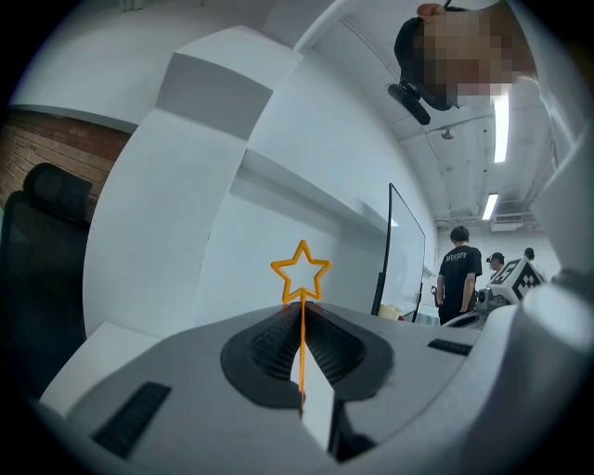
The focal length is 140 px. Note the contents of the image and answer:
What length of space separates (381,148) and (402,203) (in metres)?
0.72

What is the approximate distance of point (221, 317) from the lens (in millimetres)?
525

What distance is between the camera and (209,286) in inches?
20.17

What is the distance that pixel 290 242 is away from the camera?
725 millimetres

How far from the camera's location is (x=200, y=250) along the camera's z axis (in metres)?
0.36

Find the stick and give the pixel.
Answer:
(303, 345)

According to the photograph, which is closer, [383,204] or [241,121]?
[241,121]

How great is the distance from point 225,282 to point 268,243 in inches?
10.36

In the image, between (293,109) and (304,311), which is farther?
(293,109)

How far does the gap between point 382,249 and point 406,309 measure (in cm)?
59.9

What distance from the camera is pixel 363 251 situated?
3.535ft

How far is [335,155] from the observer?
739 millimetres

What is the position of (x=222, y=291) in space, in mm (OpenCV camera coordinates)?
(-329, 241, 539)

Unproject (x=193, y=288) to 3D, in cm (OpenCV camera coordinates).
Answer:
(-30.7, 15.3, 34.1)

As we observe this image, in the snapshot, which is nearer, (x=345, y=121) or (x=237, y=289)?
(x=237, y=289)

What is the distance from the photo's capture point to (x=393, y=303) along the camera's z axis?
742mm

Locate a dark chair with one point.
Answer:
[38,250]

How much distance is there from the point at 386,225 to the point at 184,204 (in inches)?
48.76

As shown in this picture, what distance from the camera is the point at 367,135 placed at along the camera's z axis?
1.01m
